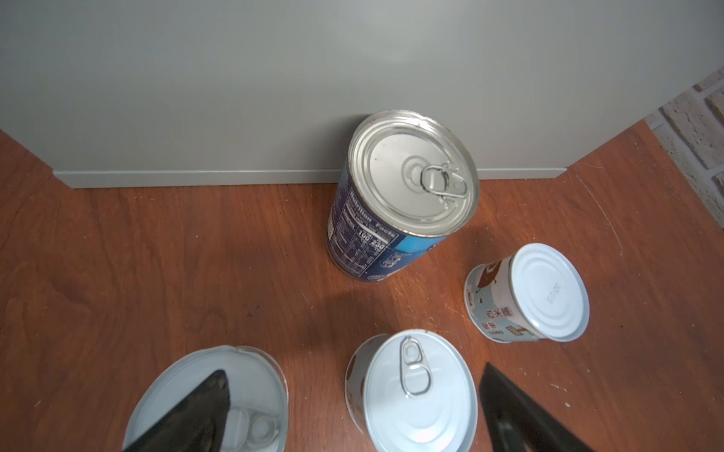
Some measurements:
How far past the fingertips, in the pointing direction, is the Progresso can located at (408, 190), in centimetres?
8.7cm
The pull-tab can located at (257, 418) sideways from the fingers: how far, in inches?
Left by 2.0in
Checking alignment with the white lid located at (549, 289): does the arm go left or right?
Right
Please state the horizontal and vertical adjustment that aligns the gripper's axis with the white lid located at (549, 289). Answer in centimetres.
Right by 16.3cm, down by 4.4cm
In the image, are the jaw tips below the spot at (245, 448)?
Nope
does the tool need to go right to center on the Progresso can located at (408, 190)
Yep
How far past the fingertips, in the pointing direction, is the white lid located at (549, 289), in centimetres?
10.7cm
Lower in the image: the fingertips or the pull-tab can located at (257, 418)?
The pull-tab can located at (257, 418)
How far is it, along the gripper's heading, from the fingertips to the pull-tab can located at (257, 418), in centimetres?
2.0cm
